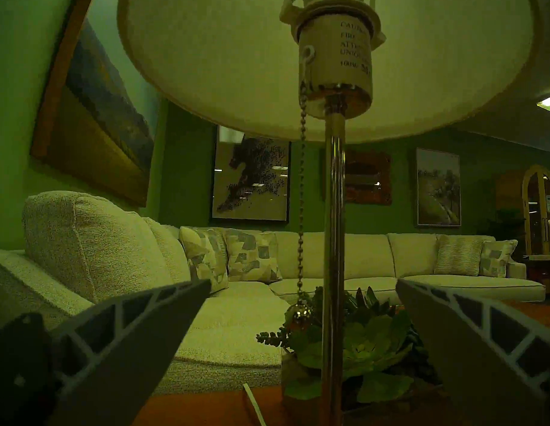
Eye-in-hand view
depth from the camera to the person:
Not in view
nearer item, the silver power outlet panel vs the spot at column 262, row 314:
Not in frame
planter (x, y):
column 355, row 350
